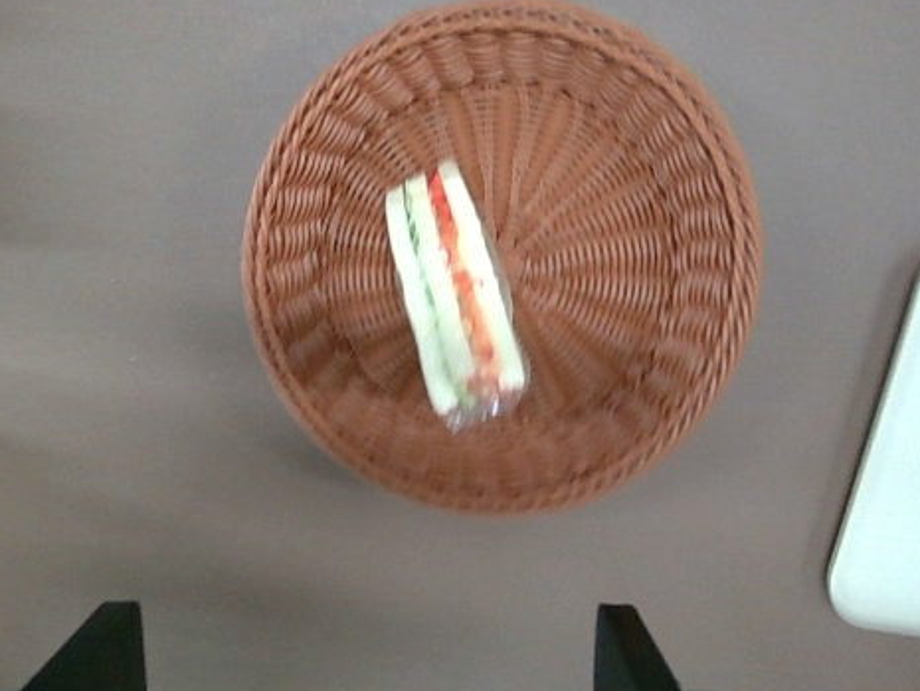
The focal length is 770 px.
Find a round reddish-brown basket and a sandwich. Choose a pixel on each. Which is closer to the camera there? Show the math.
Round reddish-brown basket: at (626, 181), depth ~ 46.2 cm
Sandwich: at (454, 296), depth ~ 40.0 cm
Comparison: 40.0 < 46.2
Closer: sandwich
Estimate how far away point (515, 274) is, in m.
0.476
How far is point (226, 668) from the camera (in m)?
0.564
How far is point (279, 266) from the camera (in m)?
0.453
